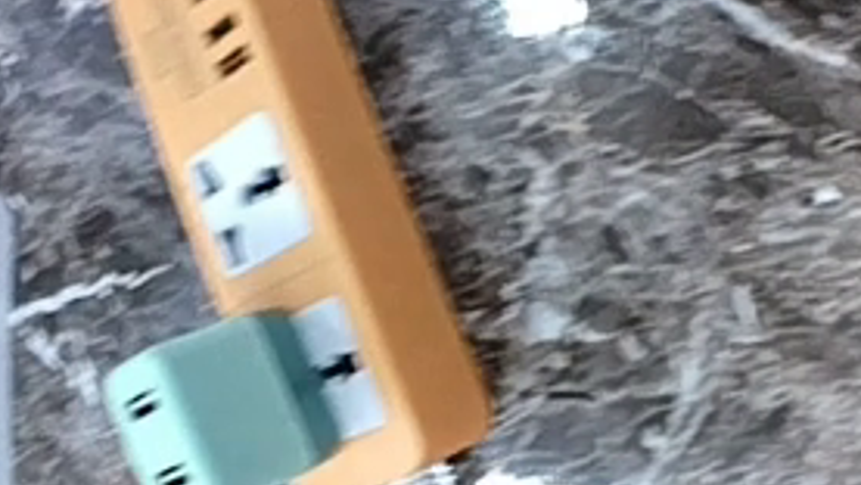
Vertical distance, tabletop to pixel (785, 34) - 0.000m
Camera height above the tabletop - 0.222m
